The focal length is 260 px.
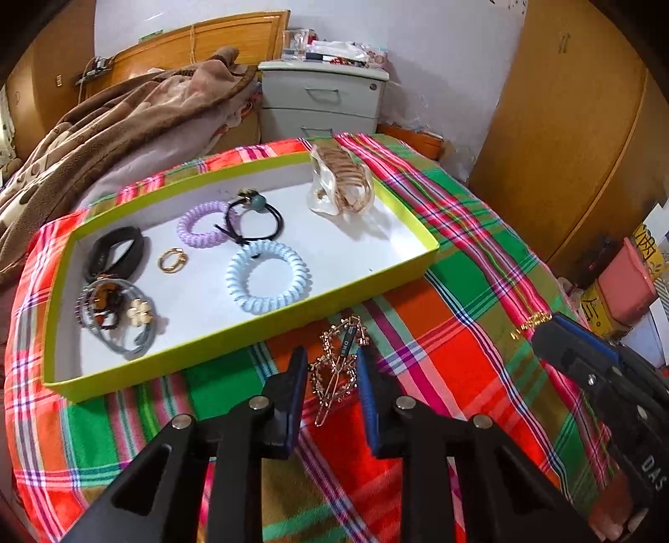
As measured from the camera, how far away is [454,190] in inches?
10.72

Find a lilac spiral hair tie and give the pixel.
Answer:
(202, 224)

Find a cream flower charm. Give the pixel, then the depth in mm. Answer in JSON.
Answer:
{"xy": [140, 313], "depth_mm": 123}

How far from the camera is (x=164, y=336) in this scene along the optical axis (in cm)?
13.2

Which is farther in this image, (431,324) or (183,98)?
(183,98)

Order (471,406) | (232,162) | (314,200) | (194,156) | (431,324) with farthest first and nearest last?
(194,156), (232,162), (314,200), (431,324), (471,406)

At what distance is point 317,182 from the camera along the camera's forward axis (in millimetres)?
220

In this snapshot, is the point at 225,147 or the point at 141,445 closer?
the point at 141,445

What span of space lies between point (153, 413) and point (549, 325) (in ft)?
0.68

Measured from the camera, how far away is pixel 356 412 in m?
0.12

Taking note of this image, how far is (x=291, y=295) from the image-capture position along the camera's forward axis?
0.508 ft

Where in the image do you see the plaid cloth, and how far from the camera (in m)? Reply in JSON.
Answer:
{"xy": [460, 325], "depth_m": 0.165}

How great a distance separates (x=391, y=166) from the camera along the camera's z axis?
27.8 centimetres

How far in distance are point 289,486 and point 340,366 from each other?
0.07 m

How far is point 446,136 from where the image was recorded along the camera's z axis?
1.04 metres

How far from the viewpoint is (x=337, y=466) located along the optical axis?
10.6cm

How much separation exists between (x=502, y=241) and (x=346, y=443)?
0.820 feet

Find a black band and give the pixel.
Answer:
[114, 253]

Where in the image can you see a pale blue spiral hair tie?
(268, 279)

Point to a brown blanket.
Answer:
(105, 138)

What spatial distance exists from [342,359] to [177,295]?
11.5 centimetres

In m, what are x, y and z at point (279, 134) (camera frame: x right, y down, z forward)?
(-0.174, -0.515, 0.743)

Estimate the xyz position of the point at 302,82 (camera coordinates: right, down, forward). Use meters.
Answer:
(-0.086, -0.622, 0.595)
